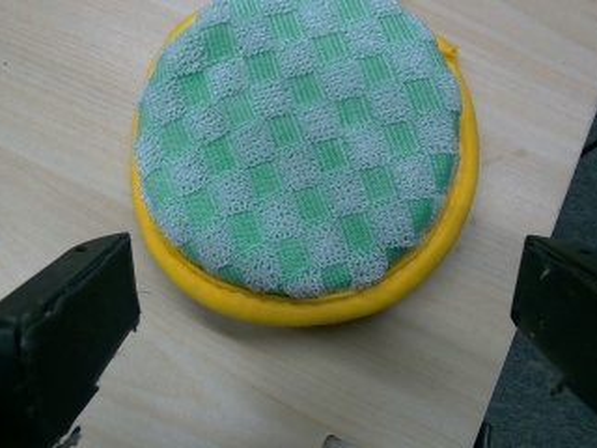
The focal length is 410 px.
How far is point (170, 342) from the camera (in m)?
0.143
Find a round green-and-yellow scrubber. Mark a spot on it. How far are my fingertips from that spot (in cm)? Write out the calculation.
Where the fingertips would meet: pixel (320, 247), depth ≈ 11.2 cm
Round green-and-yellow scrubber: pixel (305, 168), depth ≈ 12.0 cm
Forward = object depth − fingertip depth = 12.0 − 11.2 = 0.8 cm
Right of the fingertips ≈ -0.4 cm
Down from the fingertips ≈ -2.3 cm
Total distance = √(forward² + right² + down²) = √(0.8² + (-0.4)² + (-2.3)²) = 2.5 cm
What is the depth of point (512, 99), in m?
0.152
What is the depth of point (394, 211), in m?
0.117
